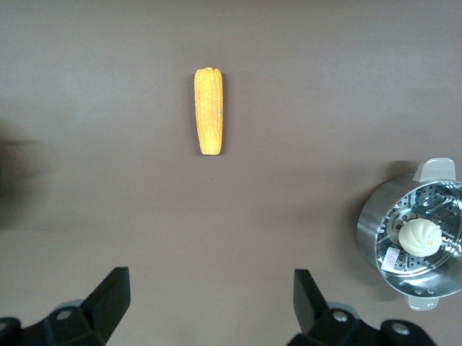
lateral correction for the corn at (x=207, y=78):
left
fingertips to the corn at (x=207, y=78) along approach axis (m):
0.340
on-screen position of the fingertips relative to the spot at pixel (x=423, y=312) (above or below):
above
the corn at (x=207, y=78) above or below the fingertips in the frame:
above
